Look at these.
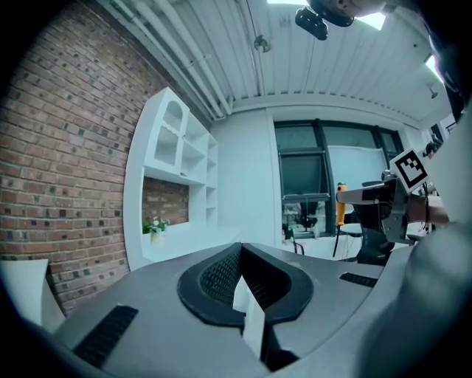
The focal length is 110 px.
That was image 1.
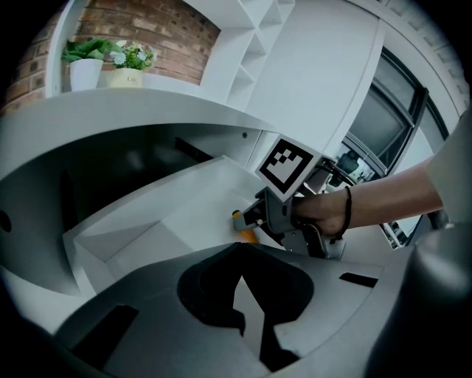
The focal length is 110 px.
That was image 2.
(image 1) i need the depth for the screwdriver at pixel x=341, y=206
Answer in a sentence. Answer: That's 0.19 m.
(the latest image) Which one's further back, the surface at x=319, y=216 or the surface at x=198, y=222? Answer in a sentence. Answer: My answer is the surface at x=198, y=222.
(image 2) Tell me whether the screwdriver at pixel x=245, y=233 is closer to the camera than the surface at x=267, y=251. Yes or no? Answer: no
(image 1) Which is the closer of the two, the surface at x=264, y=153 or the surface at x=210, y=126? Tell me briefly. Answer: The surface at x=264, y=153, I think.
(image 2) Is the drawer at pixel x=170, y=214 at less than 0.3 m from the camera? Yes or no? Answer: yes
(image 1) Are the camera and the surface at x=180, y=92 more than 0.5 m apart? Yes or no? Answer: yes
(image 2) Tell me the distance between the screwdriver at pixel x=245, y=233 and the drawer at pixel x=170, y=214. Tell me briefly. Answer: Somewhere around 0.15 m.
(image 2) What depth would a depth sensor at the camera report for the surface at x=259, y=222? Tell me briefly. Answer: Roughly 0.17 m.
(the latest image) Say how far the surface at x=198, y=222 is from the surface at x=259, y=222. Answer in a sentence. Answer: They're about 0.12 m apart.
